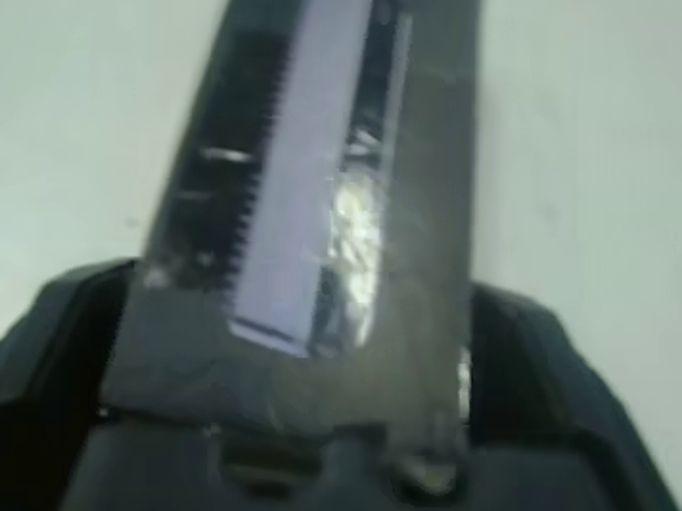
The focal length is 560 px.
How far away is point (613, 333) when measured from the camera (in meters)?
0.136

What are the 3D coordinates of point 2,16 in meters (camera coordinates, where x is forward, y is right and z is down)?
(0.151, -0.088, -0.062)

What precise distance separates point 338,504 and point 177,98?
0.124 meters

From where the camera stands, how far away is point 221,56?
107mm

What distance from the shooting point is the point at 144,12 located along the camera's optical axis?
158 mm

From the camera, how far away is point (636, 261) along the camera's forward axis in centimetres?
14.6

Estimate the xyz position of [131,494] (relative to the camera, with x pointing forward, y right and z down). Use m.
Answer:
(0.048, -0.019, 0.022)

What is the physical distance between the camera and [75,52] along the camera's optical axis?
149 millimetres

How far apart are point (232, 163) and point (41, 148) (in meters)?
0.068

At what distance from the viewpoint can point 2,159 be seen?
133mm

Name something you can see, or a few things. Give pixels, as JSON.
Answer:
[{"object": "lid", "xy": [324, 221]}]

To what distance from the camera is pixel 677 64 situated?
177mm

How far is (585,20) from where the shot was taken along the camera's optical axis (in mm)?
179
